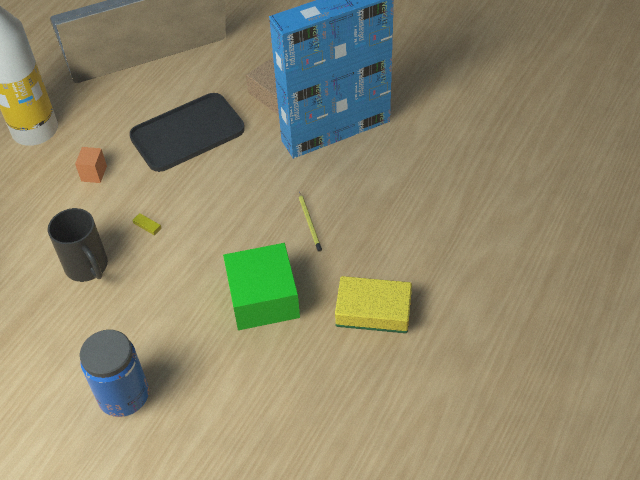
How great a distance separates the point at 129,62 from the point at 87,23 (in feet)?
0.570

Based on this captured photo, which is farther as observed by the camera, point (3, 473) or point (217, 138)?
point (217, 138)

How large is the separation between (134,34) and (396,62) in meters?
0.508

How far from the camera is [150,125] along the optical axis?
5.813ft

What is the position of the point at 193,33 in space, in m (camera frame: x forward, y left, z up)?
(1.856, 0.249, 0.406)

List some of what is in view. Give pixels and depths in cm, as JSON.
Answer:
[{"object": "jar", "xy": [114, 373], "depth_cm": 131.0}, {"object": "pencil", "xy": [310, 223], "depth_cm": 160.7}]

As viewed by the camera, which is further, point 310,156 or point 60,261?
point 310,156

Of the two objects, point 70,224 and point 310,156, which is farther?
point 310,156

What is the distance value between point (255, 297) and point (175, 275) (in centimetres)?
18.3

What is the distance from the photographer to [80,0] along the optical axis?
2014 mm

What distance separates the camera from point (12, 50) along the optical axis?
62.55 inches

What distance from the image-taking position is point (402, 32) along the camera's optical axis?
1.912 metres

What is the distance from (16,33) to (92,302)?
472 millimetres

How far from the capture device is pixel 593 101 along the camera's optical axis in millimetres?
1772

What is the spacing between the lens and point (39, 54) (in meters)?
1.912

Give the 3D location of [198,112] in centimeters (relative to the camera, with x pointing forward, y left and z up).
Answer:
(178.8, 23.0, 24.1)

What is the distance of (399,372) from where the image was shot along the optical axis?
4.703 ft

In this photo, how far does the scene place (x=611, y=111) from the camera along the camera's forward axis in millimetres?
1754
